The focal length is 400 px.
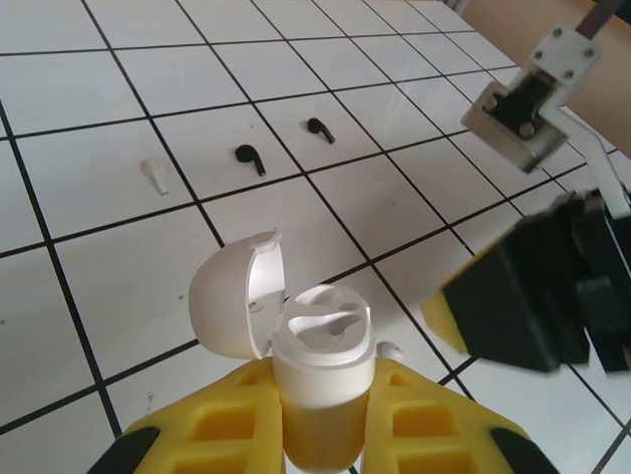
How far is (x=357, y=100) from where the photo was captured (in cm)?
44.6

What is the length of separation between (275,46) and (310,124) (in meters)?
0.142

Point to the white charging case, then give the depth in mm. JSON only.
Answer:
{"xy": [319, 370], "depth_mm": 72}

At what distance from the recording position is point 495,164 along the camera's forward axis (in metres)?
0.453

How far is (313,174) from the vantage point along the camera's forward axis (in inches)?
13.98

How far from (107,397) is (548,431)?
11.18 inches

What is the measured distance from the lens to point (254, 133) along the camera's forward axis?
1.197 ft

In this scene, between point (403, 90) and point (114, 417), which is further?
point (403, 90)

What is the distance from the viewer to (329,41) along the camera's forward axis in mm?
509

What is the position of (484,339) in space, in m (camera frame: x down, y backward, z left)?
(0.047, -0.182, -0.078)

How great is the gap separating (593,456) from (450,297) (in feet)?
0.633

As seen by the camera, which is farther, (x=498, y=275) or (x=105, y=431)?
(x=105, y=431)

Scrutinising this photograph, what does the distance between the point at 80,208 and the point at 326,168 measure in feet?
0.659

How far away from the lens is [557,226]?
0.158 metres

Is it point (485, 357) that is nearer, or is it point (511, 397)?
point (485, 357)

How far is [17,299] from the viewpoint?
0.223 meters

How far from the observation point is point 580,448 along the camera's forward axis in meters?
0.272

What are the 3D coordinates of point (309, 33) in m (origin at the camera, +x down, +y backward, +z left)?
(-0.259, -0.505, 0.008)
